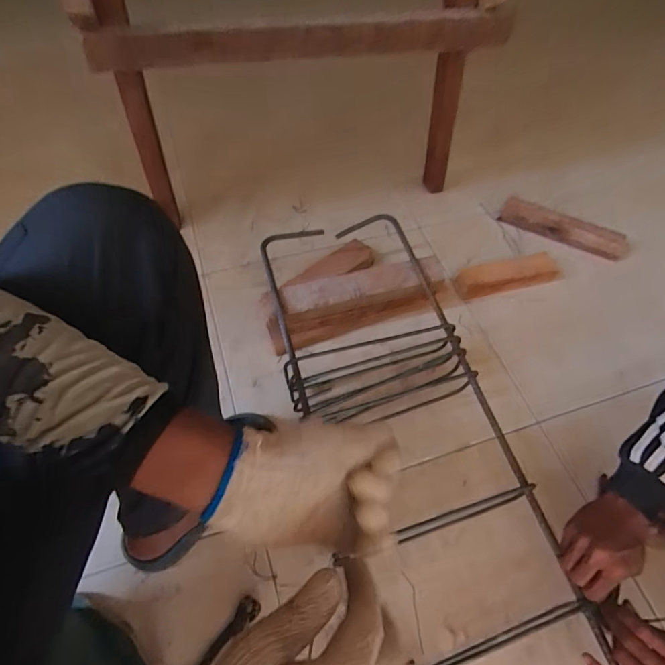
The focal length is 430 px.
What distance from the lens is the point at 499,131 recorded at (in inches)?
45.73

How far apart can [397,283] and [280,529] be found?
0.57m

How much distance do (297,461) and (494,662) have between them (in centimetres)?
51.9

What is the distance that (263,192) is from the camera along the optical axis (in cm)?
117.2

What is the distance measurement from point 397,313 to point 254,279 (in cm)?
31.4

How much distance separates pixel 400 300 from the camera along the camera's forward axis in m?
0.82

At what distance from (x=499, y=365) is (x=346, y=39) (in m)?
0.64

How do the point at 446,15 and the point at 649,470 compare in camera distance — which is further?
the point at 446,15

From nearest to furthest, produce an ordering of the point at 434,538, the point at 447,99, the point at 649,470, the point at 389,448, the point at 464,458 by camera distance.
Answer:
1. the point at 389,448
2. the point at 649,470
3. the point at 434,538
4. the point at 464,458
5. the point at 447,99

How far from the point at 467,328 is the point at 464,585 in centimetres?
45.5

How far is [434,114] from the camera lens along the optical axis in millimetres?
984

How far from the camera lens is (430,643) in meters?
0.58

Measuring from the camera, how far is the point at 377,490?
12.88 inches

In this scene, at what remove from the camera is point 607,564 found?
1.643 feet

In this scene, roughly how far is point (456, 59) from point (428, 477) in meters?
0.79

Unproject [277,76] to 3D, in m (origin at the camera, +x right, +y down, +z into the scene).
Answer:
(-0.097, -0.453, 0.763)

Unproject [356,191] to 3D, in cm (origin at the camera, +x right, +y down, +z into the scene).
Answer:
(6.6, -39.1, 119.6)

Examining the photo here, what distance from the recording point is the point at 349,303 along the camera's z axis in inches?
30.86

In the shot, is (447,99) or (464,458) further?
(447,99)

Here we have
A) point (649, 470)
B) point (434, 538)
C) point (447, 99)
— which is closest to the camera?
point (649, 470)

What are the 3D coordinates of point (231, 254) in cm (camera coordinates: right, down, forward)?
(-22.5, -17.4, 96.0)

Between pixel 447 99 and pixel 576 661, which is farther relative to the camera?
pixel 447 99

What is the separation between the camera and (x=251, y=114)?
88.7 cm
